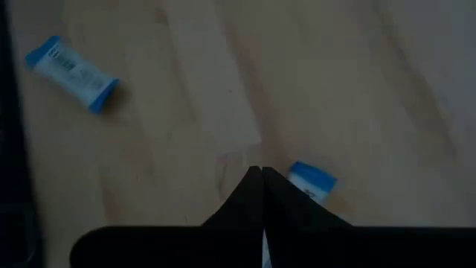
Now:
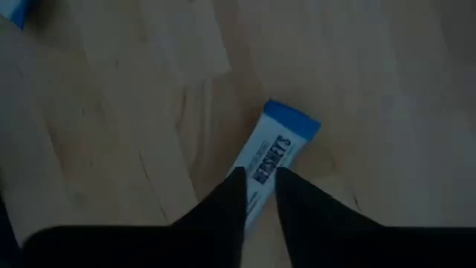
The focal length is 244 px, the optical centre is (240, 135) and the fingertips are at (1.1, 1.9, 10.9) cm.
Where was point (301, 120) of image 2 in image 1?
[322, 178]
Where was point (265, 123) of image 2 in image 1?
[295, 180]
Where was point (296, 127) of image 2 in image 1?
[318, 183]
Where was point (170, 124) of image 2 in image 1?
[212, 185]
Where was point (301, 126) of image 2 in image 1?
[322, 182]
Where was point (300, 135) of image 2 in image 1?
[322, 189]
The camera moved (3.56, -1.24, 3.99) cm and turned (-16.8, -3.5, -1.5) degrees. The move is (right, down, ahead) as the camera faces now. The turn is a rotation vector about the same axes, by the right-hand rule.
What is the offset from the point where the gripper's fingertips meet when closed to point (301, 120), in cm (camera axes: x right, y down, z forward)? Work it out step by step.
Match in image 1: (322, 178)
Lens distortion: small
With the camera's turn undone = (322, 178) rotated by (16.8, 3.5, 1.5) degrees = (338, 108)
Shift in x = 338 - 301 = 37 px
Pixels from centre = 338 - 240 = 98 px
Depth = (focal length * move right - pixels from centre * move ahead) / shift = (244 * 3.56 - 98 * 3.99) / 37 = (868.64 - 391.02) / 37 = 477.62 / 37 = 12.9 cm
Right of the camera = (x - centre x) * depth / focal length = (301 - 240) * 12.9 / 244 = 3.2 cm
Down from the camera = (y - centre y) * depth / focal length = (120 - 135) * 12.9 / 244 = -0.8 cm
From the fingertips = (right, down, depth) - fingertips = (3.2, -0.8, 12.9) - (1.1, 1.9, 10.9) = (2.1, -2.7, 2.0) cm
Between the fingers? no
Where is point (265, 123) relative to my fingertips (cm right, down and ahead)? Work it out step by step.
Match in image 1: (295, 180)
Lens distortion: small
With the camera's turn undone = (295, 180) rotated by (16.8, 3.5, 1.5) degrees = (310, 110)
Shift in x = 310 - 265 = 45 px
Pixels from centre = 310 - 240 = 70 px
Depth = (focal length * move right - pixels from centre * move ahead) / shift = (244 * 3.56 - 70 * 3.99) / 45 = (868.64 - 279.3) / 45 = 589.34 / 45 = 13.1 cm
Right of the camera = (x - centre x) * depth / focal length = (265 - 240) * 13.1 / 244 = 1.3 cm
Down from the camera = (y - centre y) * depth / focal length = (123 - 135) * 13.1 / 244 = -0.6 cm
From the fingertips = (right, down, depth) - fingertips = (1.3, -0.6, 13.1) - (1.1, 1.9, 10.9) = (0.2, -2.5, 2.2) cm
Between the fingers? no
